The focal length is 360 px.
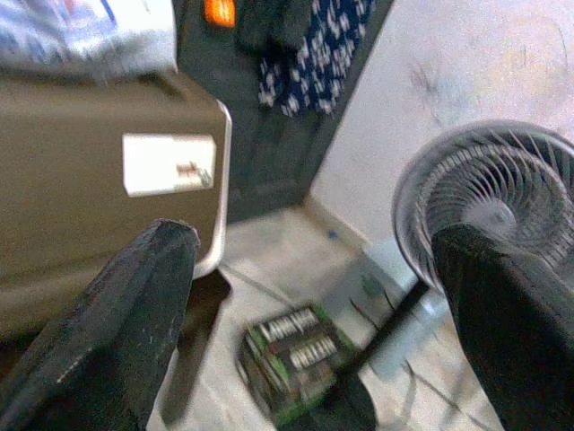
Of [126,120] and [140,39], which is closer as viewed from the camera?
[126,120]

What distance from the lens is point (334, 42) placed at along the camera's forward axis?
108.9 cm

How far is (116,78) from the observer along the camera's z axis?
1.319 ft

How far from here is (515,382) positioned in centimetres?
6.9

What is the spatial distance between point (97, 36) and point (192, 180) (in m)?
0.164

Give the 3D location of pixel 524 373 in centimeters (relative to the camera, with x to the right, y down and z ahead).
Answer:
(4.4, 2.9, 6.7)

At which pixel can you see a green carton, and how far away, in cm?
(291, 355), 87.6 cm

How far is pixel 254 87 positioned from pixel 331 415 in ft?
3.000

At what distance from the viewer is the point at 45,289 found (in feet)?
1.088

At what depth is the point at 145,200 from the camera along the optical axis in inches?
14.50

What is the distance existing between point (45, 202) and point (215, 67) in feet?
2.395

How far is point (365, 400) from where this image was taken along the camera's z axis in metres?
0.990

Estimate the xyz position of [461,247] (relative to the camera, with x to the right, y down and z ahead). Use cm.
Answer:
(4.2, 0.8, 8.7)

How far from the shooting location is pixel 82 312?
2.38 inches

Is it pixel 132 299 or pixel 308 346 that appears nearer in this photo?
pixel 132 299

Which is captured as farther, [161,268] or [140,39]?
[140,39]

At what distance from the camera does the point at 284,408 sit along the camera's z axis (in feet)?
2.791

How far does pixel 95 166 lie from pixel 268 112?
907mm
